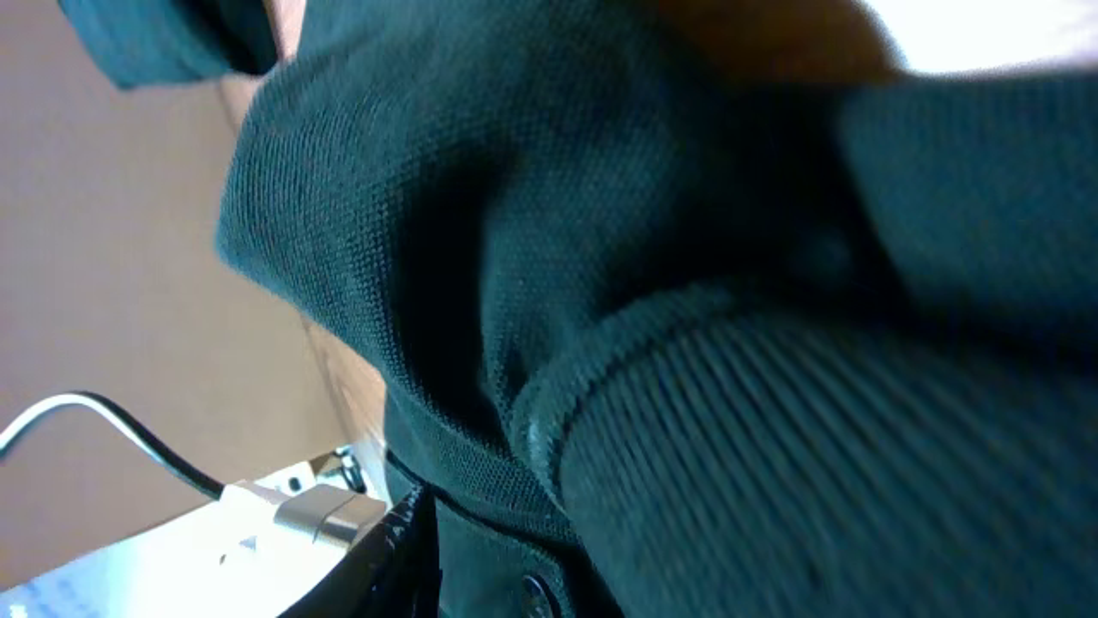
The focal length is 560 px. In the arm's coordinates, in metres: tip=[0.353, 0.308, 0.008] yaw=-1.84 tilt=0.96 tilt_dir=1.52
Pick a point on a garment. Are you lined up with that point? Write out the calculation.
Garment: pixel (711, 299)
Going straight down, the gripper lands at: (669, 434)
Gap right in the picture ≈ 0.012 m
Gap up in the picture ≈ 0.044 m
Picture right, in the arm's axes = (cos(yaw), sin(yaw)) = (cos(-1.84), sin(-1.84)) = (-0.266, -0.964)
Picture up, in the arm's axes = (-sin(yaw), cos(yaw)) = (0.964, -0.266)
Move = gap right × picture right + gap up × picture up = 0.012 × (-0.266, -0.964) + 0.044 × (0.964, -0.266) = (0.039, -0.023) m
Target = tip + move = (0.353, 0.308) + (0.039, -0.023) = (0.392, 0.285) m
Length of the move = √(0.039² + (-0.023)²) = 0.045 m
Lined up (within 0.02 m)? 0.045 ≥ 0.02, so no
